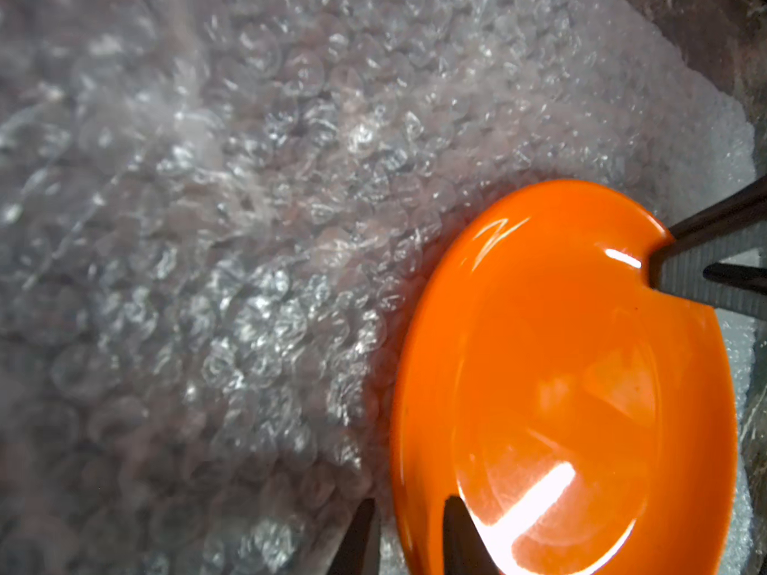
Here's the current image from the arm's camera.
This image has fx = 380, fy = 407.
> Need to know: does aligning with the orange plate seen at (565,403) require a leftward move of the jaws? Yes or no?
no
> Along the direction of approach, how far does the orange plate lie ahead of the tips in inches? Roughly is fine. Spell it out.
two inches
> Gripper needs to face the bubble wrap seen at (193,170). What's the shift across and up/down in inches? Roughly is fine. Spell it out.
two inches to the left, then three inches up
> fingertips to the bubble wrap, forward component along the tool axis only in inches? Roughly is fine. Spell it out.
one inch
